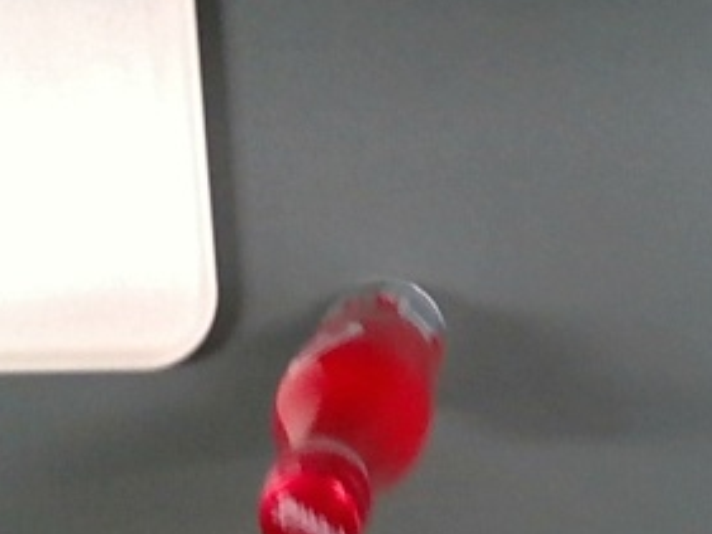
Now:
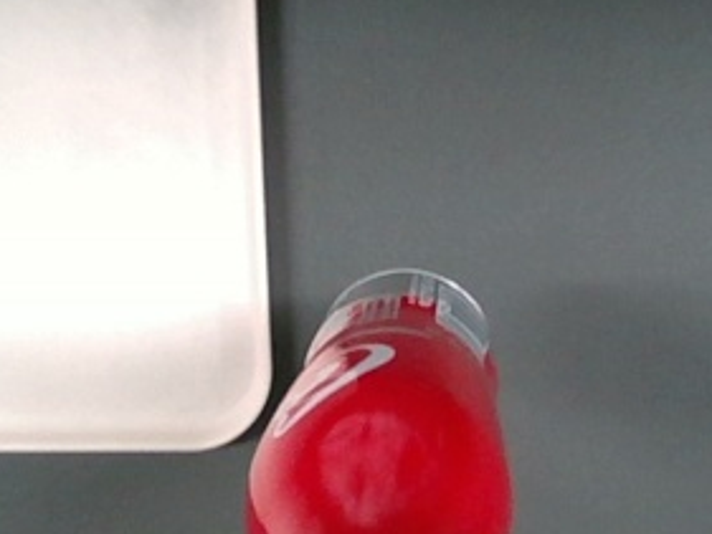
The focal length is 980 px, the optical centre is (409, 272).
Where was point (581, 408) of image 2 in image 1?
[519, 325]
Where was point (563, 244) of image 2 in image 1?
[498, 164]
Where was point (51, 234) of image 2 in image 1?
[4, 163]
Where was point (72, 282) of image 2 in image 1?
[26, 210]
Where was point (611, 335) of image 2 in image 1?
[547, 253]
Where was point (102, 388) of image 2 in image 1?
[59, 312]
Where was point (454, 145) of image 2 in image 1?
[389, 68]
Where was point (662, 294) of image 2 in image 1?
[596, 212]
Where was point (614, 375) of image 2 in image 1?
[551, 292]
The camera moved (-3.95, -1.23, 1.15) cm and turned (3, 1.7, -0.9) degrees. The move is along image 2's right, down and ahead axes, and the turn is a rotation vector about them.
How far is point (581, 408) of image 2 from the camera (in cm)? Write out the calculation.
Same point in image 1: (519, 325)
Lens distortion: small
With the camera's turn undone = (519, 325) rotated by (-3, -1.7, 0.9) degrees = (489, 378)
Parallax in x = 489 - 581 = -92 px
Pixels from centre = 489 - 409 = 80 px
Depth = (focal length * move right - pixels from centre * move ahead) / parallax = (980 * (-3.95) - 80 * 1.15) / (-92) = (-3871 - 92) / (-92) = -3963 / (-92) = 43.1 cm
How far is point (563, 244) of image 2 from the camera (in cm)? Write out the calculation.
Same point in image 1: (498, 164)
Lens distortion: small
With the camera's turn undone = (498, 164) rotated by (-3, -1.7, 0.9) degrees = (470, 217)
Parallax in x = 470 - 563 = -93 px
Pixels from centre = 470 - 409 = 61 px
Depth = (focal length * move right - pixels from centre * move ahead) / parallax = (980 * (-3.95) - 61 * 1.15) / (-93) = (-3871 - 70.15) / (-93) = -3941.15 / (-93) = 42.4 cm
